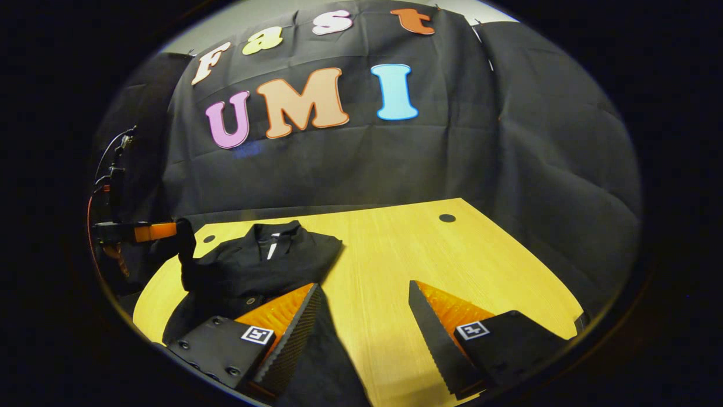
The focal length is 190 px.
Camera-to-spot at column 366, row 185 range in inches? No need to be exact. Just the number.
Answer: 31
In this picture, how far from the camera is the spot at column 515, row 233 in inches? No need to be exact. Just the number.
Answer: 28
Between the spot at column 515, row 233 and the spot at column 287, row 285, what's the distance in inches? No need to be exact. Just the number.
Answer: 38
